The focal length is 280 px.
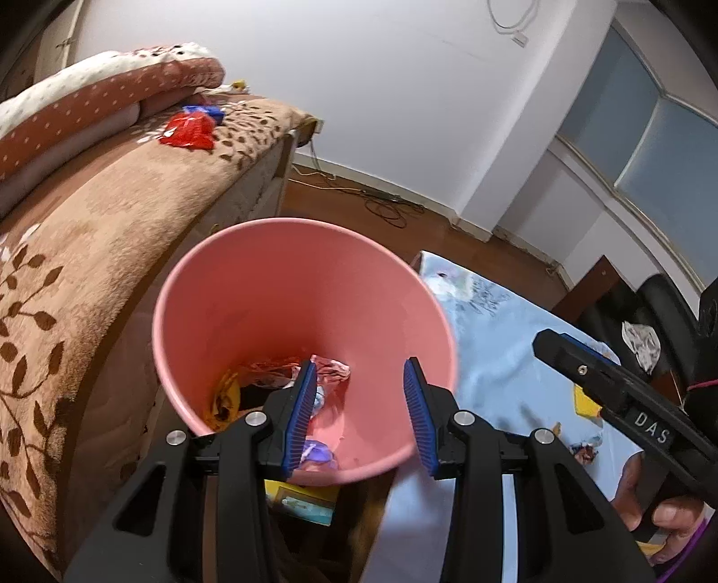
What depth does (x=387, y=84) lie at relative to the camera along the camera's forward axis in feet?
3.930

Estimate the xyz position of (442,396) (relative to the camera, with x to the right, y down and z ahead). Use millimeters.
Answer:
(29, 36, 91)

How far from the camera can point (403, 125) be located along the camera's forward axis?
1373mm

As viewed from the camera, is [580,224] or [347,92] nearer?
[347,92]

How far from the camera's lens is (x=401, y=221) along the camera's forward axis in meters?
1.498

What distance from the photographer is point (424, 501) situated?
153 mm

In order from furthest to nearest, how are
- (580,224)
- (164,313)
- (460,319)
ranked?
(580,224)
(460,319)
(164,313)

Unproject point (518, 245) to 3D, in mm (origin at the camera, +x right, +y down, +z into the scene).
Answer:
(1315, -412, 2003)

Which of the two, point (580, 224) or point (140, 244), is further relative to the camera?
point (580, 224)

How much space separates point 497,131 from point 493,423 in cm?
172.4

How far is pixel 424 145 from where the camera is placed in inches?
57.28

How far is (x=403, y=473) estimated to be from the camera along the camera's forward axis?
0.579ft

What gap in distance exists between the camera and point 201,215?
0.306 metres

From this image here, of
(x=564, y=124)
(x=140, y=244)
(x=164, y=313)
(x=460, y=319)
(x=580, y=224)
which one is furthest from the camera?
(x=580, y=224)

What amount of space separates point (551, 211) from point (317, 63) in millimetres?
1967

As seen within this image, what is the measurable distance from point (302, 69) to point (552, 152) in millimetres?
1707

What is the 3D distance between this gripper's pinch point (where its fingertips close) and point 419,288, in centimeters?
14.0

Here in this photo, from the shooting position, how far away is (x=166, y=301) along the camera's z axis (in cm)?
15.0

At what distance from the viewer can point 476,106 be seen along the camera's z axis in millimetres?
1227

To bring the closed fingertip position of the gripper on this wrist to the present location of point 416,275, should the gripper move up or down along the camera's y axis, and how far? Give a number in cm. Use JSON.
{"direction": "up", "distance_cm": 5.4}

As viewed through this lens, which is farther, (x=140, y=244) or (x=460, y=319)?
(x=460, y=319)

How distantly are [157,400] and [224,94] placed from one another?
0.791 meters

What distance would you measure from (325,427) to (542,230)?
7.571ft

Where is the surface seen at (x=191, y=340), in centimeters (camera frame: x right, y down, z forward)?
(-14.6, 3.9, 20.5)

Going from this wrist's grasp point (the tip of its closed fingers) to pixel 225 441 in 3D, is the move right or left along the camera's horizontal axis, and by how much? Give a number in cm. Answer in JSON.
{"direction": "left", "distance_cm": 3.8}

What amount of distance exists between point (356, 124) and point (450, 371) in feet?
5.228

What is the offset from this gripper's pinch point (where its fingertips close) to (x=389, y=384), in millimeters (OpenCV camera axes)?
(32, 60, 152)
